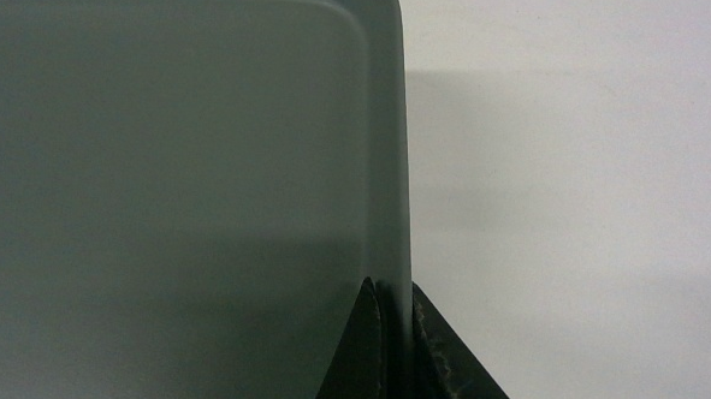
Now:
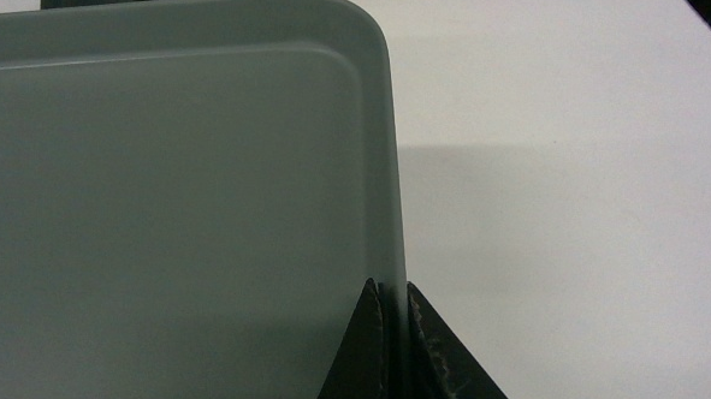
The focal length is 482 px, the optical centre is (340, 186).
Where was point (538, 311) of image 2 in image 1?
[509, 184]
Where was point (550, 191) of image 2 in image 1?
[528, 74]
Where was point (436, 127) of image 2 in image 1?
[418, 10]
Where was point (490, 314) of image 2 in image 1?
[463, 186]
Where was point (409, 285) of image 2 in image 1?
on the gripper
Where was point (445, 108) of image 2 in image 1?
out of view
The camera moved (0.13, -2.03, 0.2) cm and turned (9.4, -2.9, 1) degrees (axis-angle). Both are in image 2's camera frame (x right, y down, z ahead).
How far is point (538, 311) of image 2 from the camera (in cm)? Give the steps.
Same point in image 1: (509, 184)
Lens distortion: small
With the camera's turn undone = (509, 184) rotated by (-9.4, 2.9, -1) degrees = (540, 261)
Disparity in y = 261 − 311 = -50 px
Pixels from centre = 261 − 186 = 75 px
Depth = (focal length × move down − pixels from centre × move ahead) / disparity = (482 × (-2.03) − 75 × 0.2) / (-50) = (-978.46 − 15) / (-50) = -993.46 / (-50) = 19.9 cm
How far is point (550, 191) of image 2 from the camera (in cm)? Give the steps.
Same point in image 1: (528, 74)
Lens distortion: small
With the camera's turn undone = (528, 74) rotated by (-9.4, 2.9, -1) degrees = (550, 150)
Disparity in y = 150 − 191 = -41 px
Pixels from centre = 150 − 186 = -36 px
Depth = (focal length × move down − pixels from centre × move ahead) / disparity = (482 × (-2.03) − (-36) × 0.2) / (-41) = (-978.46 − (-7.2)) / (-41) = -971.26 / (-41) = 23.7 cm
